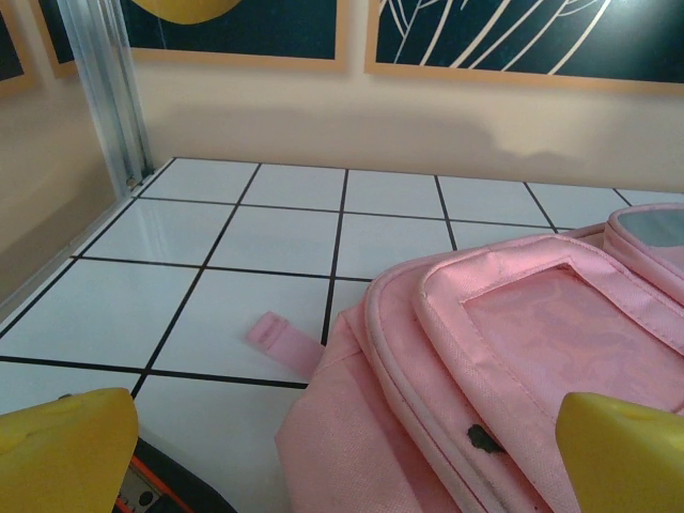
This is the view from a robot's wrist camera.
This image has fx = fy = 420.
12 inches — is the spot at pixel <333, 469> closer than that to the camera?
Yep.
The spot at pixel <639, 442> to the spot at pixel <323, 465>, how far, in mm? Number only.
107
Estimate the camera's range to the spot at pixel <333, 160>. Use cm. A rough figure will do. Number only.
49
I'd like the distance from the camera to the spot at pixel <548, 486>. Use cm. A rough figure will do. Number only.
12
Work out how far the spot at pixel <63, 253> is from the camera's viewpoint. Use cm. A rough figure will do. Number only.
37
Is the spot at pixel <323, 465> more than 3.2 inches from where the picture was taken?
Yep.
